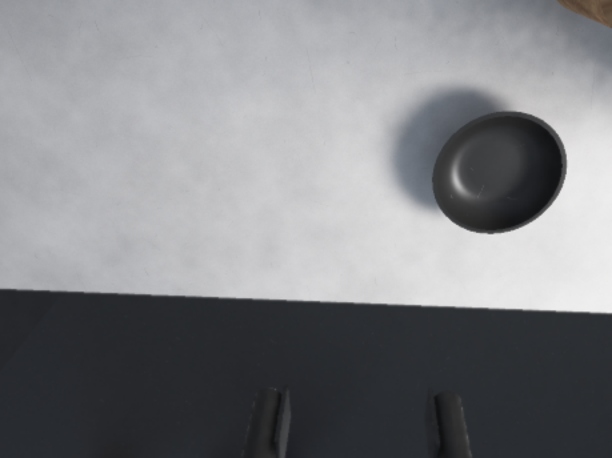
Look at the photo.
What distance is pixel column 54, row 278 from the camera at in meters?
approx. 0.420m
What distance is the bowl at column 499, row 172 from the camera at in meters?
approx. 0.339m
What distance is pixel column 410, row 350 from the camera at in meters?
approx. 1.624m
